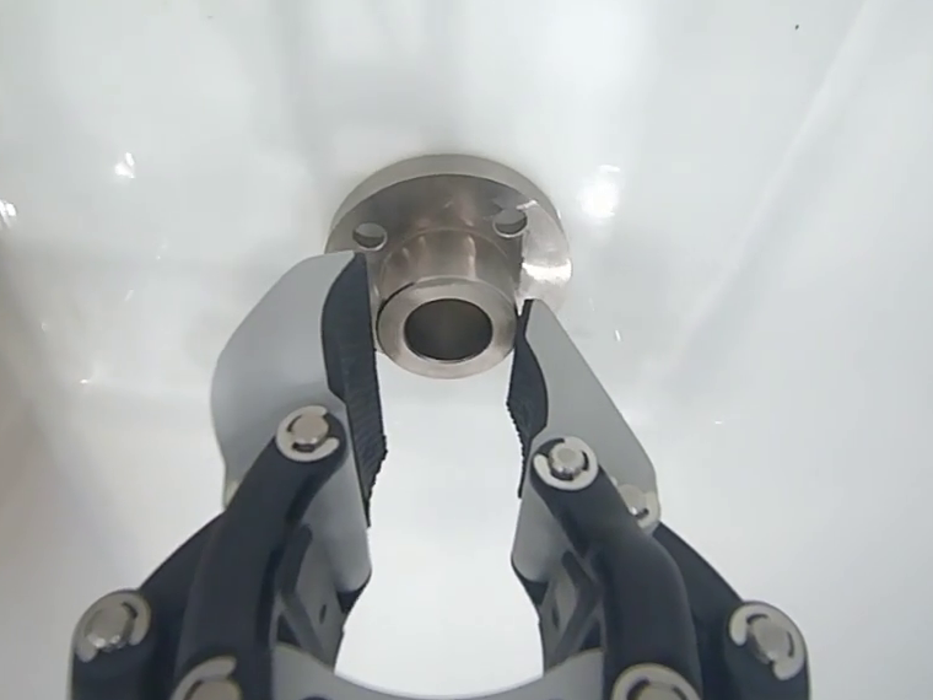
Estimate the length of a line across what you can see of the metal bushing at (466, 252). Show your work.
Actual span: about 4.2 cm
Opposite edges: (374, 302), (552, 206)
Span in the image = sqrt((552 - 374)^2 + (302 - 206)^2) = 202 px
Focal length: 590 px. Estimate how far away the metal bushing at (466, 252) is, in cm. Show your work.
Depth = focal length * actual span / span in the image = 590 * 4.2 / 202 = 12.3 cm
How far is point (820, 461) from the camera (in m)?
0.193
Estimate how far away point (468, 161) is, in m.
0.119
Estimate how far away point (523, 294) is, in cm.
13.6
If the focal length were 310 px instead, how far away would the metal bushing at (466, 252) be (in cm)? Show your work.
Depth = focal length * actual span / span in the image = 310 * 4.2 / 202 = 6.4 cm
